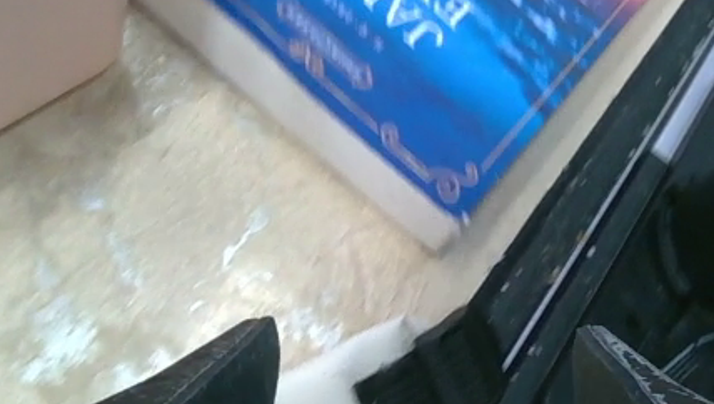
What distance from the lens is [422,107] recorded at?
24.0cm

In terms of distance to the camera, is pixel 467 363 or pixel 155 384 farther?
pixel 467 363

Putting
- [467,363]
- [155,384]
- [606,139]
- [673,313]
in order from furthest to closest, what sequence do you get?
[606,139] > [673,313] > [467,363] > [155,384]

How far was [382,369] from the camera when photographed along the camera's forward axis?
22.0 cm

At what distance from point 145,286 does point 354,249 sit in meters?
0.07

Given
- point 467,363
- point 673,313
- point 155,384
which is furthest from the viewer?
point 673,313

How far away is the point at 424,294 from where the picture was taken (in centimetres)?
24.5

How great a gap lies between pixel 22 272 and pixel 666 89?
0.860 feet

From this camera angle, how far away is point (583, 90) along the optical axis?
300mm

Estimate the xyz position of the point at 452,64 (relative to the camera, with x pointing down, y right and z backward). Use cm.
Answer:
(-4.8, 3.4, -25.0)

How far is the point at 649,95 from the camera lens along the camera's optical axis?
1.008 feet

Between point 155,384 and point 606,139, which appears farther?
point 606,139

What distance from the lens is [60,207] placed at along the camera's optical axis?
0.23 meters

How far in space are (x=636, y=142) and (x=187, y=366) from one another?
0.23 meters

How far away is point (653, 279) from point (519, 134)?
77 millimetres

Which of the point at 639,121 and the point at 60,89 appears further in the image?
the point at 639,121

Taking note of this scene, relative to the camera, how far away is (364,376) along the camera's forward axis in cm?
21.8

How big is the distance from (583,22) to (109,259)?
191 mm

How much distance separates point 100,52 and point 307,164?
7.2 cm

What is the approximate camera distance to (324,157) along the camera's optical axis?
25.4cm

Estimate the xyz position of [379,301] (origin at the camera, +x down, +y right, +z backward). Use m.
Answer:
(0.033, 0.008, -0.240)

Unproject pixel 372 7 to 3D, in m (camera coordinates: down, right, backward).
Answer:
(-0.067, 0.006, -0.251)

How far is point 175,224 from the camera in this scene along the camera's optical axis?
0.769ft
